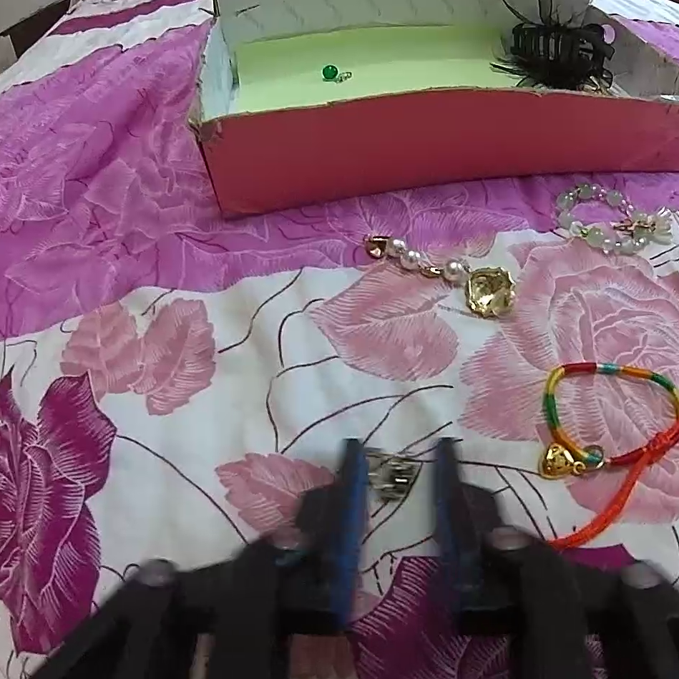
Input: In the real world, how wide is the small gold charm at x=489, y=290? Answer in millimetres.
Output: 18 mm
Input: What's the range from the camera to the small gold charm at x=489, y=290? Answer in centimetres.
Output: 15.0 cm
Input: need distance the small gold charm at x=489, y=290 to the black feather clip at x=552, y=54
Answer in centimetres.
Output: 21.1 cm
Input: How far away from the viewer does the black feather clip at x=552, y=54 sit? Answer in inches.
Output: 9.2 in
